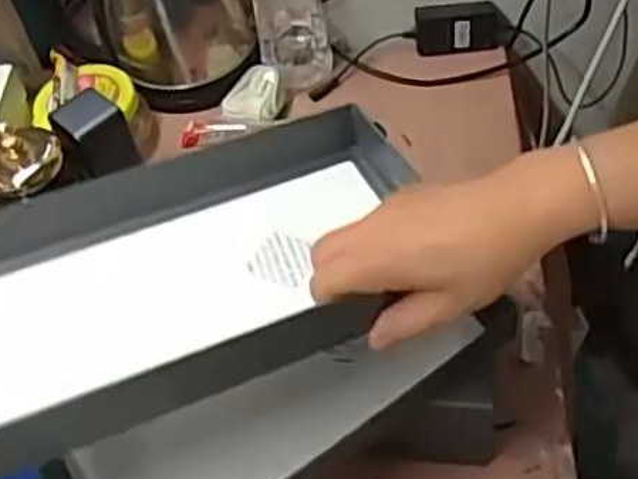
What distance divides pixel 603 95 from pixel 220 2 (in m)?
0.43

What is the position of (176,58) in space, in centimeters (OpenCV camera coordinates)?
(-14.5, -18.5, 88.4)

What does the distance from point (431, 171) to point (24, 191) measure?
376 millimetres

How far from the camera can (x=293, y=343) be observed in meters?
0.47

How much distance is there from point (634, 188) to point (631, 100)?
0.59 meters

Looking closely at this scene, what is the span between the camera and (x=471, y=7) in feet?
2.91

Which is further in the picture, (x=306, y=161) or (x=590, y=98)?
(x=590, y=98)

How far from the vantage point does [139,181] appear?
0.57m

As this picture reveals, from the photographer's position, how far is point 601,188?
43.8 centimetres

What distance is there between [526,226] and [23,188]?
430 mm

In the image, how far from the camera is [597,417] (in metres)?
1.04

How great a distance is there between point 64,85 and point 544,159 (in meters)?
0.54

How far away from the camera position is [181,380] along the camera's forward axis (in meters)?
0.45

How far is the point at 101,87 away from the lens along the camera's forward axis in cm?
86.6

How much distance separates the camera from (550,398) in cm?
69.2

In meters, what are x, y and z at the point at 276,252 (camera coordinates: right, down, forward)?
(-0.026, 0.006, 0.548)

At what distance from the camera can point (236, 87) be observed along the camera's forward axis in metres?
0.91

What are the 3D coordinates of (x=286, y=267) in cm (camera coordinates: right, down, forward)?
(-1.9, 1.5, 53.6)

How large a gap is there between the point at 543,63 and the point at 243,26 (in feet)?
1.04
